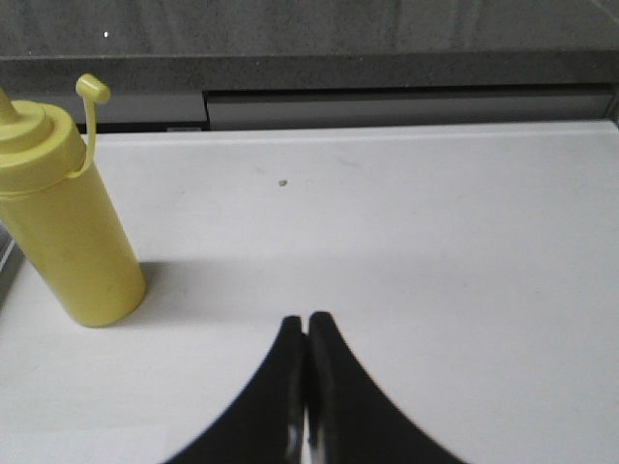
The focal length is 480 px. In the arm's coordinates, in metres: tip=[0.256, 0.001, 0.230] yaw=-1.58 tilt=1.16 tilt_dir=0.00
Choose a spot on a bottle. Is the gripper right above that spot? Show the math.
Bottle: pixel (56, 210)
Where the gripper would land: below the image
Error right in the image ≈ -0.149 m
Error up in the image ≈ 0.143 m
Image right, in the arm's axes = (cos(yaw), sin(yaw)) = (cos(-1.58), sin(-1.58)) = (-0.009, -1.000)
Image up, in the arm's axes = (-sin(yaw), cos(yaw)) = (1.000, -0.009)
Move = error right × image right + error up × image up = -0.149 × (-0.009, -1.000) + 0.143 × (1.000, -0.009) = (0.144, 0.148) m
New position = tip + move = (0.256, 0.001) + (0.144, 0.148) = (0.400, 0.149) m
Length of the move = √(0.144² + 0.148²) = 0.206 m
Lined up (within 0.02 m)? 0.206 ≥ 0.02, so no
